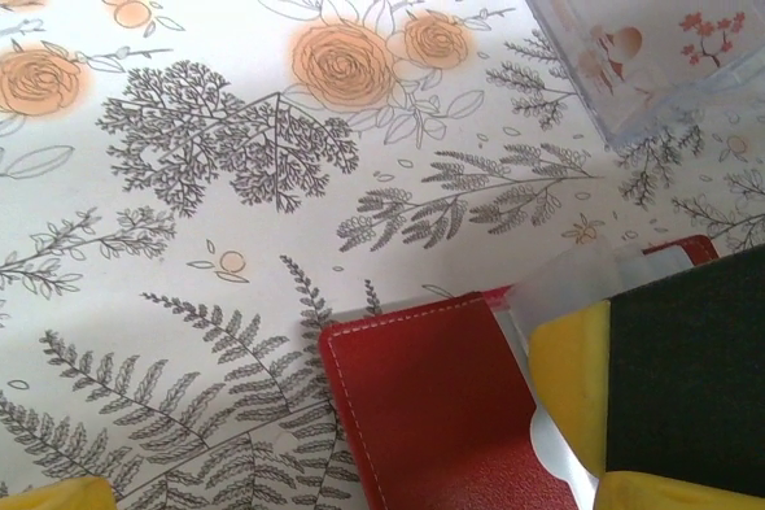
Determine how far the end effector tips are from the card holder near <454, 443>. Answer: 5.7 centimetres
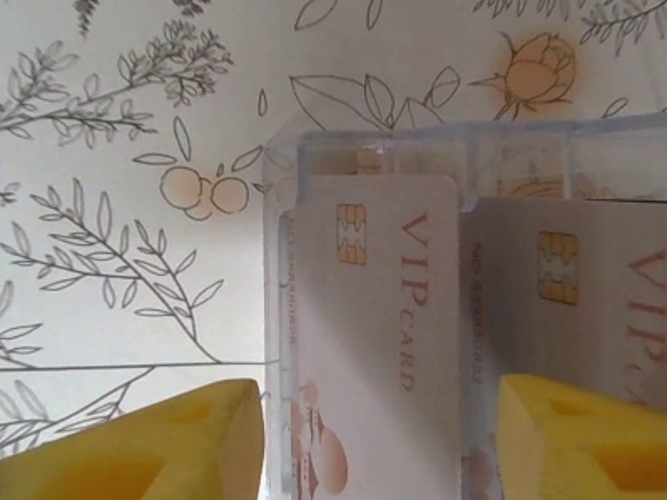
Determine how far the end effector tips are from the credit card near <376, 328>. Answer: 2.4 centimetres
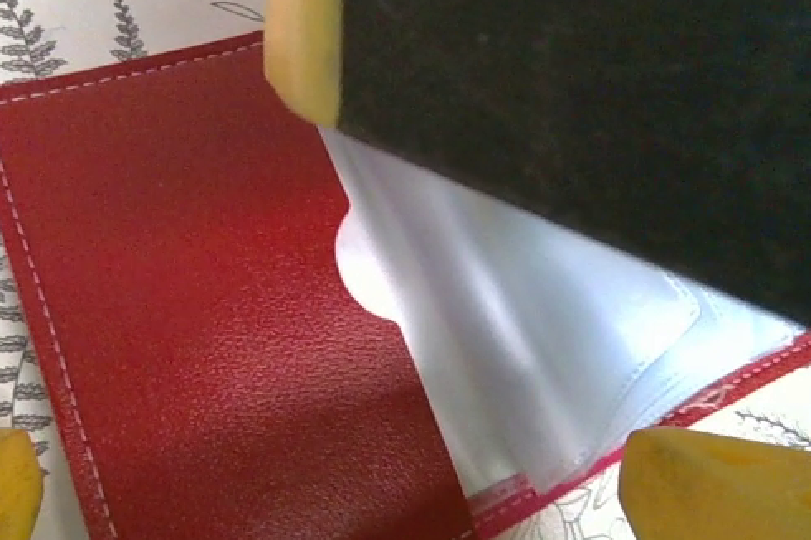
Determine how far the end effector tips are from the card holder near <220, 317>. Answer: 3.3 centimetres
